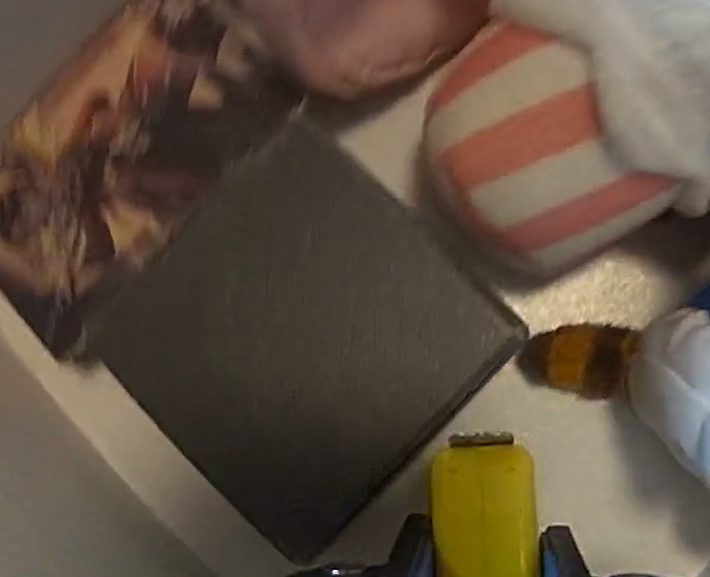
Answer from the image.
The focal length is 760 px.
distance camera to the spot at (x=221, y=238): 18.9 cm
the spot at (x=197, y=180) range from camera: 19.3 cm
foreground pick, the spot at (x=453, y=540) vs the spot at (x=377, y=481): The spot at (x=453, y=540)
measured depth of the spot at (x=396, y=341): 17.9 cm
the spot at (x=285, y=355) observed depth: 18.3 cm
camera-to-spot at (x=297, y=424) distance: 18.1 cm
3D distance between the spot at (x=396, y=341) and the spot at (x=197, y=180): 6.5 cm
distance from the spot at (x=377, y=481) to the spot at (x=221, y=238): 6.9 cm
